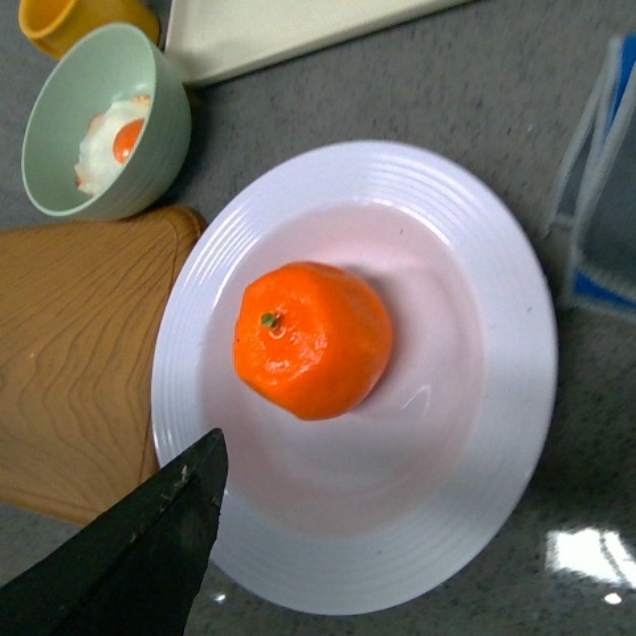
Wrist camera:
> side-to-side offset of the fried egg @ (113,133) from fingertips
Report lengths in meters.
0.208 m to the left
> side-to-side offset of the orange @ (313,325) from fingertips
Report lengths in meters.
0.040 m to the left
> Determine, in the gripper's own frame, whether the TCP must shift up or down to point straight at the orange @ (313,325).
down
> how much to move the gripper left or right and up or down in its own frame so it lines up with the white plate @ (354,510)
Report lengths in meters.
0.024 m to the left, then 0.121 m down
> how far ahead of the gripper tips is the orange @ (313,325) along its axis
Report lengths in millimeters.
about 116 mm
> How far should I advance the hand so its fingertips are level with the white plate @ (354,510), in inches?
about 3.4 in
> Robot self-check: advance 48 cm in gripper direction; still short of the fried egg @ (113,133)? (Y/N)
N
